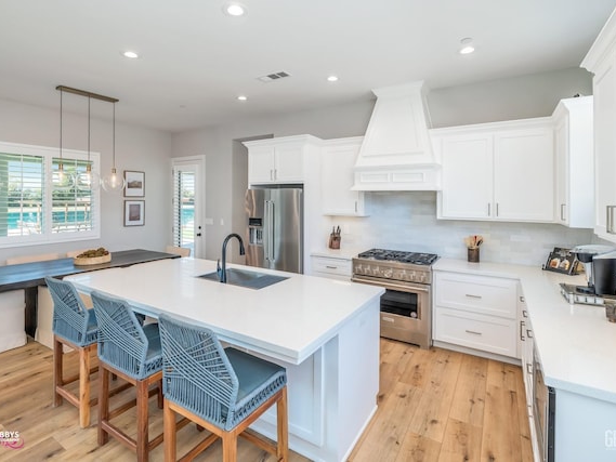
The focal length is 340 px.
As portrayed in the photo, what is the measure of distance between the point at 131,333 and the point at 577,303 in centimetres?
261

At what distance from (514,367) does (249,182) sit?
364cm

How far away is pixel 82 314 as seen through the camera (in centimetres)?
216

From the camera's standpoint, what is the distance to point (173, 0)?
7.31ft

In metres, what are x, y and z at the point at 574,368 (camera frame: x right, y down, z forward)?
(1.03, 0.53, 1.35)

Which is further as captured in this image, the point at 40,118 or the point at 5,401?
the point at 40,118

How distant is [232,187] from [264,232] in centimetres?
169

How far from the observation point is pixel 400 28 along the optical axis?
2.59 metres

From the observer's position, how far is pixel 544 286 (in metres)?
2.64

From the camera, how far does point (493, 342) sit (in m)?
3.22

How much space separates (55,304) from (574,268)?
411 centimetres

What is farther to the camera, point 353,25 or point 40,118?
point 40,118

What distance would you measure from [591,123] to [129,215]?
612cm

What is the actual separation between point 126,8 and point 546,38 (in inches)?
123

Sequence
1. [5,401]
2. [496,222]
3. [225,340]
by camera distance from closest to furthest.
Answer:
1. [225,340]
2. [5,401]
3. [496,222]

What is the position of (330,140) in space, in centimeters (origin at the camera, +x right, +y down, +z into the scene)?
(29, -116, 436)

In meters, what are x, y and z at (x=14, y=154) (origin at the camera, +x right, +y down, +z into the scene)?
(-3.91, -1.03, 4.48)

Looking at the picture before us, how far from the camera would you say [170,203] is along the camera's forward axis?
21.1ft

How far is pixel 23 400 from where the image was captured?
2.55m

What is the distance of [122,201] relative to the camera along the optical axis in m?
5.74

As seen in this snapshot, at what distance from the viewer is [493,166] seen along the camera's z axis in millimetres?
3373

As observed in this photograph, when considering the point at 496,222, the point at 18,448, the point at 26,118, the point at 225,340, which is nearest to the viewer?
the point at 225,340

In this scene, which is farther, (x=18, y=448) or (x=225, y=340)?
(x=18, y=448)
